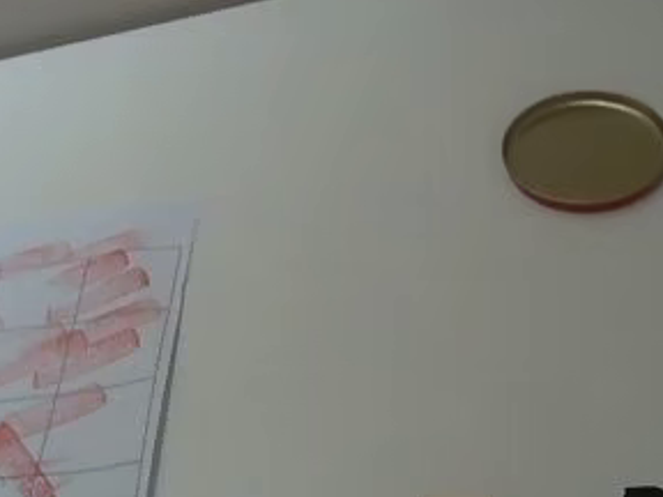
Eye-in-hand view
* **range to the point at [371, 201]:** 14.6 inches
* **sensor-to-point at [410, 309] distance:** 13.1 inches
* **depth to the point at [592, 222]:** 13.5 inches
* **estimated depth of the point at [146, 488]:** 12.0 inches
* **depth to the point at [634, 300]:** 12.5 inches
